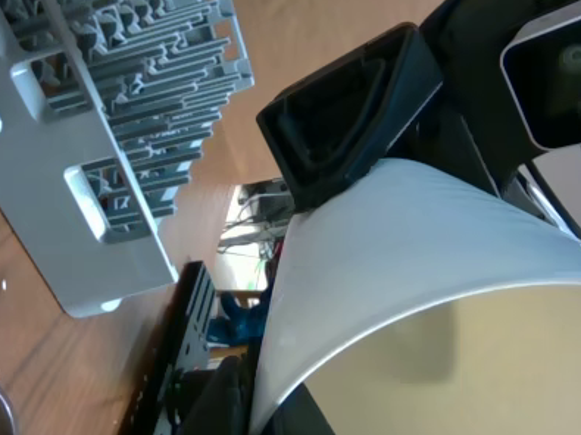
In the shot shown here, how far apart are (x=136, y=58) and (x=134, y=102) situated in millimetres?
52

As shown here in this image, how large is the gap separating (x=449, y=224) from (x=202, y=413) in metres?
0.06

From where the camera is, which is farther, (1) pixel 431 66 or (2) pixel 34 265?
(2) pixel 34 265

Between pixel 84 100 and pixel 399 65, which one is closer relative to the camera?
pixel 399 65

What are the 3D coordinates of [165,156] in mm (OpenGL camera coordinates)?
(-119, 58, -443)

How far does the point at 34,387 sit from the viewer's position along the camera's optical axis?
0.33 meters

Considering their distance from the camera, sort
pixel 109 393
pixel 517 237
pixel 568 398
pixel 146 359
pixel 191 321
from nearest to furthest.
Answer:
pixel 517 237 < pixel 568 398 < pixel 109 393 < pixel 146 359 < pixel 191 321

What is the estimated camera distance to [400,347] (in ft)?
0.47

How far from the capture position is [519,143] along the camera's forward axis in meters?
0.18

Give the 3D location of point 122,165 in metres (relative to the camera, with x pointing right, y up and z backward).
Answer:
(-0.110, 0.034, -0.306)

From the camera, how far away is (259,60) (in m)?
0.84

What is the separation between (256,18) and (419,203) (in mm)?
780

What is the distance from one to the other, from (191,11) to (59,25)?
36.6 cm

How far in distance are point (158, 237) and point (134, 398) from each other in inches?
8.04

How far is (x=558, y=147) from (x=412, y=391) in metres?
0.10

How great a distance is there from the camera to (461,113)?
181 millimetres

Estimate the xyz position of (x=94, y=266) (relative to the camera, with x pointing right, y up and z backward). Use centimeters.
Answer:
(-14.7, -3.7, -34.7)

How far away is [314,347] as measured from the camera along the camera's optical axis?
76 millimetres

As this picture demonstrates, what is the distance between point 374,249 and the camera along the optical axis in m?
0.10

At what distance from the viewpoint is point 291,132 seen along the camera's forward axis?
162mm

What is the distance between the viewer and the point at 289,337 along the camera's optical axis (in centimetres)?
8.4

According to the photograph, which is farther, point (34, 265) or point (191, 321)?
point (191, 321)

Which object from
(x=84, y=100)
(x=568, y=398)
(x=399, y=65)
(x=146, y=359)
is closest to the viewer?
(x=568, y=398)
